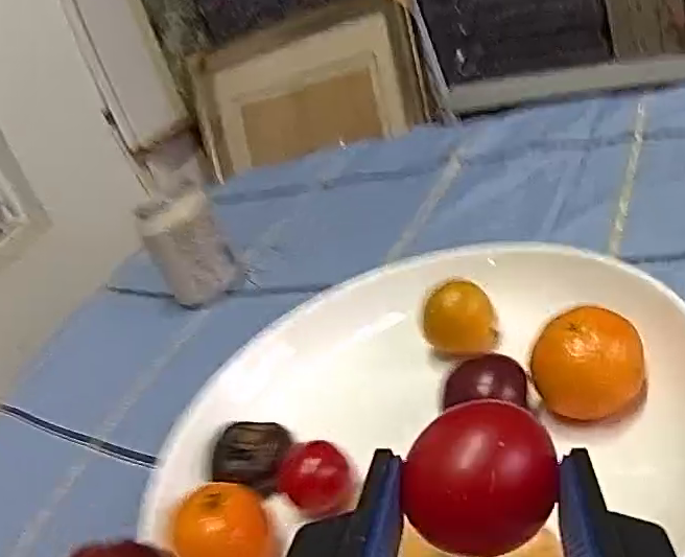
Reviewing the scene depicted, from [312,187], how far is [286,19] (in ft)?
3.212

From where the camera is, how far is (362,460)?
29.8cm

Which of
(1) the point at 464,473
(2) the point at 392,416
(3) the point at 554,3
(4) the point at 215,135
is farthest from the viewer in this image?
(4) the point at 215,135

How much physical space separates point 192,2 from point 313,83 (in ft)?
1.786

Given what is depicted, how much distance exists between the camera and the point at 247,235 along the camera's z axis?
0.614 metres

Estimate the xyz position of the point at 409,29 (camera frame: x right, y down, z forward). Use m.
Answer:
(0.126, -0.529, 1.292)

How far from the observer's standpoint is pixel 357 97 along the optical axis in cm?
139.4

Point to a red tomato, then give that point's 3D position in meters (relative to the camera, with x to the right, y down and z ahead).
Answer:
(481, 479), at (0.025, 0.037, 0.111)

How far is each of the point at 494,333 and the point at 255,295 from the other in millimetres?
239

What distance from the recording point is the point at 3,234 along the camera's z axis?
1387 mm

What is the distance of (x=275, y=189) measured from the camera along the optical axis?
2.266 ft

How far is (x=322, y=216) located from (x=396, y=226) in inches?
3.86

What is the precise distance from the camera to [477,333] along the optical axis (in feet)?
1.016

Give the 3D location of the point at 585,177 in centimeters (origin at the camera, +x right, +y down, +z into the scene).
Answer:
(17.5, -7.6, 44.0)

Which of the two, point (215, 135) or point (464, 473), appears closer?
point (464, 473)

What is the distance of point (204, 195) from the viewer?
0.514 meters

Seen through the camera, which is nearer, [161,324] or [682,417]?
[682,417]

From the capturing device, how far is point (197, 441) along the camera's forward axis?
322mm
